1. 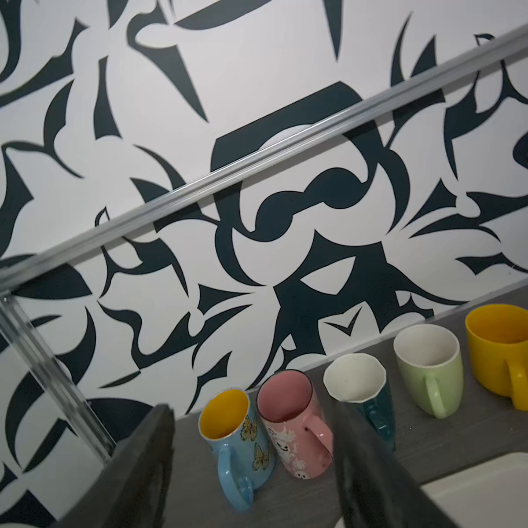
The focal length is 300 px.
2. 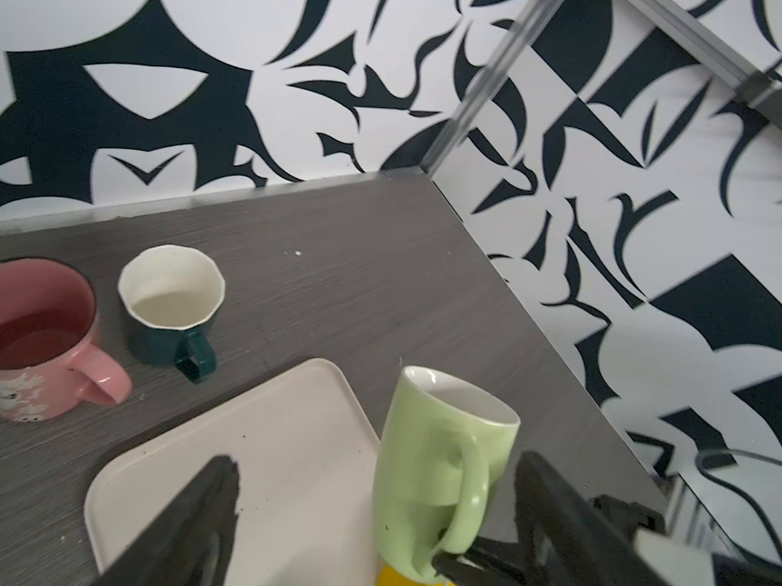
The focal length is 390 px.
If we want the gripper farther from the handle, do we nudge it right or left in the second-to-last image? Left
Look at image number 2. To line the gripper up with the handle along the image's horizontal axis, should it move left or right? Left
